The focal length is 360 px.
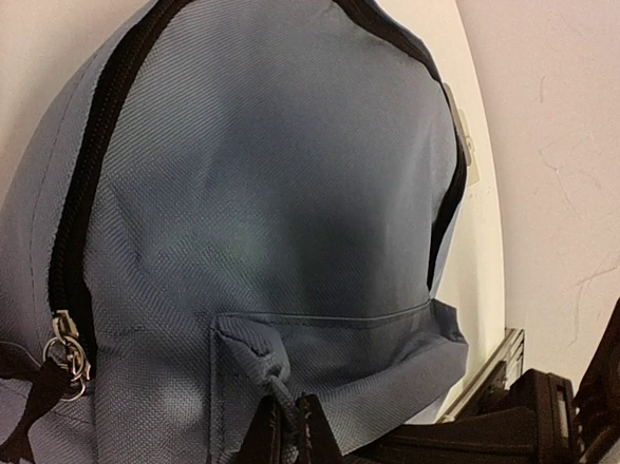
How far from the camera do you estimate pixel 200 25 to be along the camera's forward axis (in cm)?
11.4

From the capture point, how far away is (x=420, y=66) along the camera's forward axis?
9.00 inches

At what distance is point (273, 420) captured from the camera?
0.08 meters

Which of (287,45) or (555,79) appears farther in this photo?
(555,79)

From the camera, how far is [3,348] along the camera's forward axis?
0.275 feet

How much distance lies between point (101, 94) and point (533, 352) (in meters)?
0.78

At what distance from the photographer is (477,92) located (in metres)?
0.55

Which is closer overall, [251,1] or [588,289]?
[251,1]

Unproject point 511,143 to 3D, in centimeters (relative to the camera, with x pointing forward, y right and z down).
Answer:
(56.5, 36.4, -15.6)

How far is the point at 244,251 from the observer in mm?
128

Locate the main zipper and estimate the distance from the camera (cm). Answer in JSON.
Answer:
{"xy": [80, 219], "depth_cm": 8.3}

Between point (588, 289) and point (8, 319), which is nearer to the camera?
point (8, 319)

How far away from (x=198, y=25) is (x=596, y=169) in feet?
2.06

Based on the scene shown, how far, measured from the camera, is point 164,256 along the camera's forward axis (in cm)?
10.0

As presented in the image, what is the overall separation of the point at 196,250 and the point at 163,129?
0.133ft

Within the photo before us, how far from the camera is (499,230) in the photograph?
57.8cm

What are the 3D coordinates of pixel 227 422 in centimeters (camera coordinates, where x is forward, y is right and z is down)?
(9.5, -2.4, 5.7)

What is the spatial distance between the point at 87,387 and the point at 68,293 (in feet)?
0.09
